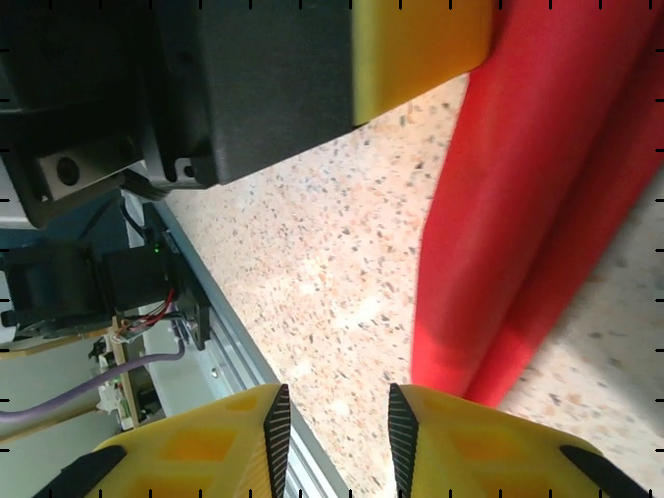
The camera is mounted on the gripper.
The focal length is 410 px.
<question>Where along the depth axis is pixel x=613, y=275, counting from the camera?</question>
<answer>8.6 cm</answer>
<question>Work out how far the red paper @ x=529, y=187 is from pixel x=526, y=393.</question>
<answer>6.0 cm</answer>
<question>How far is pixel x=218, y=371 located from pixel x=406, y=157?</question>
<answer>30.7 cm</answer>
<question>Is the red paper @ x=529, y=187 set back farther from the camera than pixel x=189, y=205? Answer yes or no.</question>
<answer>no</answer>
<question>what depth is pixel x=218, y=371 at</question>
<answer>37.1 cm</answer>
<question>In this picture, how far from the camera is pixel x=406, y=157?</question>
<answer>12.9 cm</answer>
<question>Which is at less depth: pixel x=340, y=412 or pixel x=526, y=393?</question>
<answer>pixel x=526, y=393</answer>
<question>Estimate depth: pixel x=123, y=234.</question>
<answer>49.2 cm</answer>
